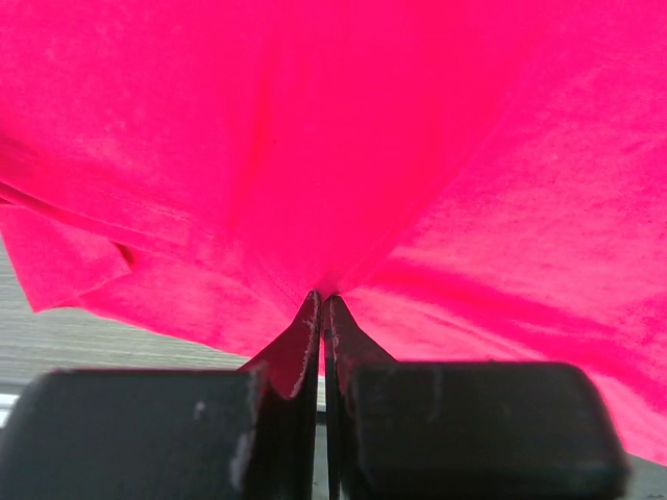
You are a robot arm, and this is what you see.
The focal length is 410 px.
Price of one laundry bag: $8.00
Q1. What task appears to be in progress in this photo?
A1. The gripper appears to be handling a piece of fabric, perhaps to fold or move it.

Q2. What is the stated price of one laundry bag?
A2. $8.00

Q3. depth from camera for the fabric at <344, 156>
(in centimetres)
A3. 19.4 cm or so.

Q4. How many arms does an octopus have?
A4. An octopus has eight arms.

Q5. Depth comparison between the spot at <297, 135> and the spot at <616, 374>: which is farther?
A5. Probably the spot at <616, 374>.

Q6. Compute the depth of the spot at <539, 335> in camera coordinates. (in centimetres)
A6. The spot at <539, 335> sits about 23.7 cm away.

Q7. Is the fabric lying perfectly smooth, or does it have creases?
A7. The fabric has visible creases and a turned-over corner at the left.

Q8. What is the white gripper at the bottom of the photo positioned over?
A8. The gripper is black, not white; it is over fabric.

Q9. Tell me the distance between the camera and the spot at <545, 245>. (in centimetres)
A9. 21.1 cm.

